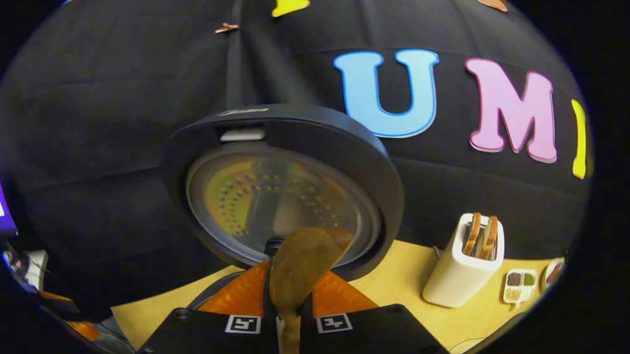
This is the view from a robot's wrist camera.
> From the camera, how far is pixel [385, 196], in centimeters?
13.4 cm
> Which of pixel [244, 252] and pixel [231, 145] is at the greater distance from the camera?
pixel [244, 252]
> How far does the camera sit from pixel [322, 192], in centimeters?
17.8 cm
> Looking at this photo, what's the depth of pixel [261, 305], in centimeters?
7.9 cm
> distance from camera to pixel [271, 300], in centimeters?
8.7 cm
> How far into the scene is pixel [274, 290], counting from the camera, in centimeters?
9.1 cm
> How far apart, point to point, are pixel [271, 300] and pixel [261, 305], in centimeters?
0.8 cm
